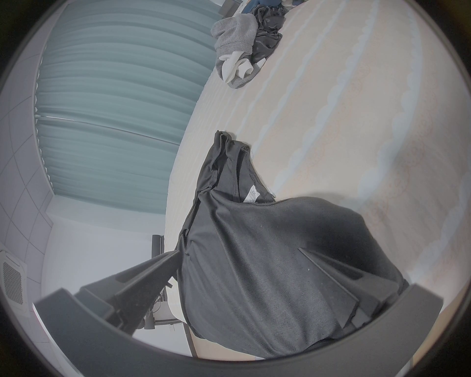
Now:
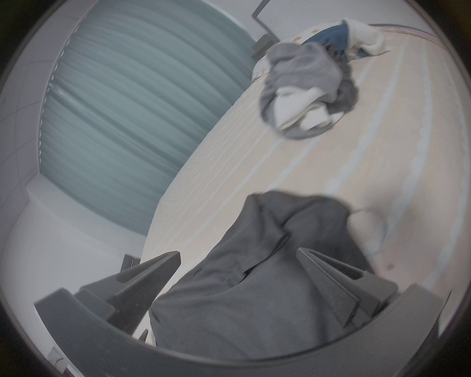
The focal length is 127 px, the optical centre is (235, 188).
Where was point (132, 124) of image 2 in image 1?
[127, 117]
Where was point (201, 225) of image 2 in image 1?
[196, 167]
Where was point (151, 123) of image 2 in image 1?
[144, 110]
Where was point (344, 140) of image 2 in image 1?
[262, 76]
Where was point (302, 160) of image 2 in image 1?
[242, 99]
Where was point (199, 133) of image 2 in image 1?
[189, 105]
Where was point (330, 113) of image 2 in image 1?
[254, 62]
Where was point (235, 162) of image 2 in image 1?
[212, 117]
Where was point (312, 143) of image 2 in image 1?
[247, 85]
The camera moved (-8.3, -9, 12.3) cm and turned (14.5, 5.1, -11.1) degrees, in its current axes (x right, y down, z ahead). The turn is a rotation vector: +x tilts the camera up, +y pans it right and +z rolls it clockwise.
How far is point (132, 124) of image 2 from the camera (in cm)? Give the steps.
Match in image 1: (127, 117)
Lens distortion: too large to triangulate
Depth ≈ 105.0 cm
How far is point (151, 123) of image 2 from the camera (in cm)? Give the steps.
Match in image 1: (144, 110)
Lens distortion: too large to triangulate
Depth ≈ 111.0 cm
